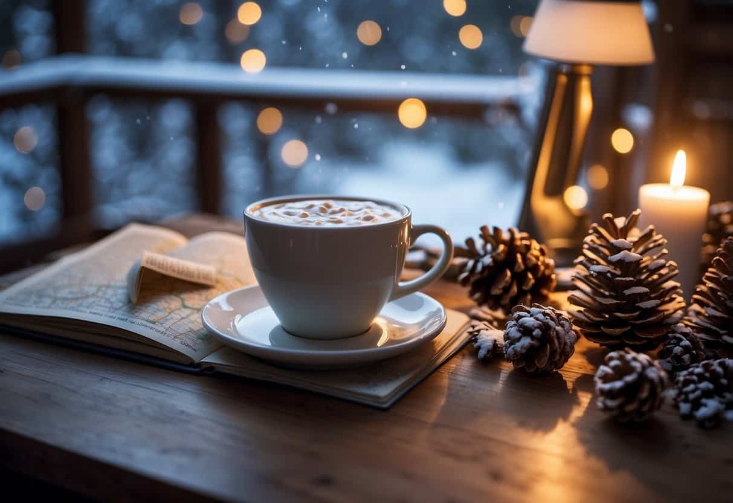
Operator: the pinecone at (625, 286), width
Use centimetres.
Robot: ~7.1 centimetres
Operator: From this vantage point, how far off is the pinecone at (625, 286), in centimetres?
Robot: ~66.7 centimetres
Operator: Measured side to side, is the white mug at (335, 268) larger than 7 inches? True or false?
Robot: False
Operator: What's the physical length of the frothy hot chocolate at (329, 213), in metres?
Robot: ~0.096 metres
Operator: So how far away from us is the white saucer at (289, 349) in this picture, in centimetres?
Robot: ~62.3 centimetres
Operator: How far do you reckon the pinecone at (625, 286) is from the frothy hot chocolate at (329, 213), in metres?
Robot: ~0.196 metres
